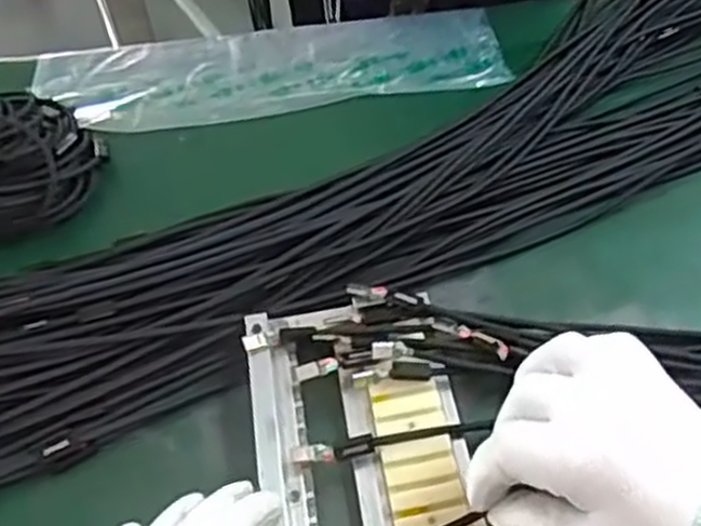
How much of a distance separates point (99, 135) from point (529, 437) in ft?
1.220

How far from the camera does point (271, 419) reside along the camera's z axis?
405mm

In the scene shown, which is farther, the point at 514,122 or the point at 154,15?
the point at 154,15

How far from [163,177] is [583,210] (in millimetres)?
275

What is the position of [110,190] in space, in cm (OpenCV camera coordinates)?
(-15.7, -4.8, 55.2)

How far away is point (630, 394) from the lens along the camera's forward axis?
0.327 metres

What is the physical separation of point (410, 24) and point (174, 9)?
126.8 cm

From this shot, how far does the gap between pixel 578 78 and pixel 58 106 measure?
35.2 cm

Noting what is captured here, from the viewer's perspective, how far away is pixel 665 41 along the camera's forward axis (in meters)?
0.571

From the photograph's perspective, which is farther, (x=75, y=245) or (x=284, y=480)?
(x=75, y=245)

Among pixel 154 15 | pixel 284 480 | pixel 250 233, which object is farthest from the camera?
pixel 154 15

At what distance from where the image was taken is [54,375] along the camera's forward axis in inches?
17.15

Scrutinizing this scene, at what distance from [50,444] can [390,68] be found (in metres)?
0.337

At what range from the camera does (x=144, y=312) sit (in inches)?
17.78

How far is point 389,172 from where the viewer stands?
1.622 ft

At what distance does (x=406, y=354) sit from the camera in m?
0.416

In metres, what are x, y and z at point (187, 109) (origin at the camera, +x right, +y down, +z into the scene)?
(-0.113, -0.107, 0.576)

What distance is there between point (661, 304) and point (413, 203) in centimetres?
15.4

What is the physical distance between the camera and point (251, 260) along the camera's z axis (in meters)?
0.469

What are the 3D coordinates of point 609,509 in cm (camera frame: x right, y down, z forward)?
(9.5, 9.0, 29.9)

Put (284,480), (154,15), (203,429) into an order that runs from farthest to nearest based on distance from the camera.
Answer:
(154,15)
(203,429)
(284,480)

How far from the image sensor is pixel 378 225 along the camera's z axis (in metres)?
0.479

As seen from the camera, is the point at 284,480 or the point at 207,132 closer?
the point at 284,480
